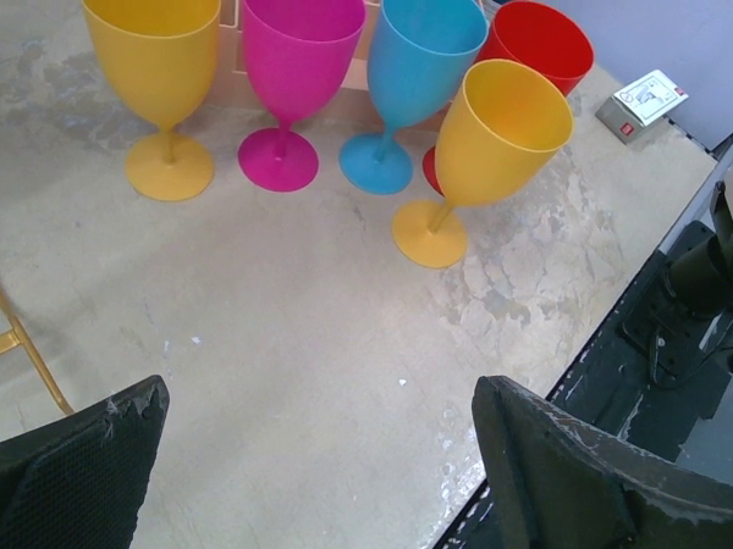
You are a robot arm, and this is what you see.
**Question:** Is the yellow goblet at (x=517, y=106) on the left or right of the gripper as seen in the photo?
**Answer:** Right

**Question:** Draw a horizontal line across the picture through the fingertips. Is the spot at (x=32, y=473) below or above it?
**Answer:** Below

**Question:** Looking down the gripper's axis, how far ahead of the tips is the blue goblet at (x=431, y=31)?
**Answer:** 362 millimetres

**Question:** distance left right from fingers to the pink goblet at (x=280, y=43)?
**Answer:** Left by 42 millimetres

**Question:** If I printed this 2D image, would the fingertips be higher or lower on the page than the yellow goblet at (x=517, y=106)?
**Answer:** Lower

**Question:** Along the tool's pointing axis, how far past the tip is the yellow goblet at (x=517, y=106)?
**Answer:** 286 millimetres

